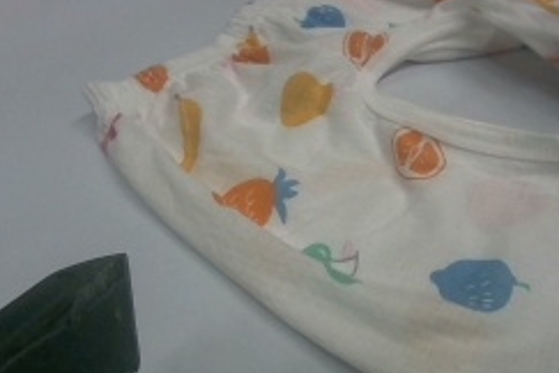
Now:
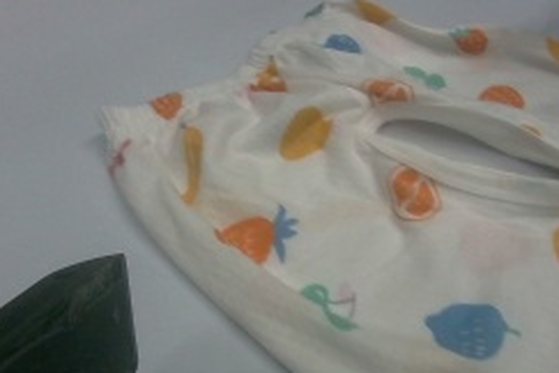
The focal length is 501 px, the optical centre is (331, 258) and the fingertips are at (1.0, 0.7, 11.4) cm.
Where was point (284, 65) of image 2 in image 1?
[264, 35]
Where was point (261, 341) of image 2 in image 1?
[262, 299]
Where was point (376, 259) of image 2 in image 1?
[379, 217]
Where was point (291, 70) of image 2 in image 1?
[272, 39]
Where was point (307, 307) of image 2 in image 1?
[308, 265]
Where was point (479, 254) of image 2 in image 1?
[486, 211]
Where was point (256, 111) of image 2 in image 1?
[244, 81]
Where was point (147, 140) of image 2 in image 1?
[138, 113]
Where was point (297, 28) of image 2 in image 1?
out of view
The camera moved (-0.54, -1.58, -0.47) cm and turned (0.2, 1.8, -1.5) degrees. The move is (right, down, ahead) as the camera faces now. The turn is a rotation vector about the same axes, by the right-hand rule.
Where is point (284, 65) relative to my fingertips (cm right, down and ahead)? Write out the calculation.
In image 1: (264, 35)
Lens distortion: small
Corrected for the turn = (264, 35) rotated by (-0.2, -1.8, 1.5) degrees = (254, 34)
Disparity in y = 34 - 65 = -31 px
Pixels from centre = 34 - 258 = -224 px
Depth = (focal length * move down - pixels from centre * move ahead) / disparity = (501 * (-1.58) - (-224) * (-0.47)) / (-31) = (-791.58 - 105.28) / (-31) = -896.86 / (-31) = 28.9 cm
Right of the camera = (x - centre x) * depth / focal length = (284 - 331) * 28.9 / 501 = -2.7 cm
Down from the camera = (y - centre y) * depth / focal length = (65 - 258) * 28.9 / 501 = -11.1 cm
Offset = (right, down, depth) - fingertips = (-2.7, -11.1, 28.9) - (1.0, 0.7, 11.4) = (-3.7, -11.8, 17.5) cm
Between the fingers? no
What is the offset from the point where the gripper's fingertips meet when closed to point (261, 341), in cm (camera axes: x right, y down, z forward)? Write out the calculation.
In image 1: (262, 299)
Lens distortion: small
Corrected for the turn = (262, 299) rotated by (-0.2, -1.8, 1.5) degrees = (245, 299)
Disparity in y = 299 - 341 = -42 px
Pixels from centre = 299 - 258 = 41 px
Depth = (focal length * move down - pixels from centre * move ahead) / disparity = (501 * (-1.58) - 41 * (-0.47)) / (-42) = (-791.58 - (-19.27)) / (-42) = -772.31 / (-42) = 18.4 cm
Right of the camera = (x - centre x) * depth / focal length = (261 - 331) * 18.4 / 501 = -2.6 cm
Down from the camera = (y - centre y) * depth / focal length = (341 - 258) * 18.4 / 501 = 3.0 cm
Offset = (right, down, depth) - fingertips = (-2.6, 3.0, 18.4) - (1.0, 0.7, 11.4) = (-3.6, 2.3, 7.0) cm
Between the fingers? no
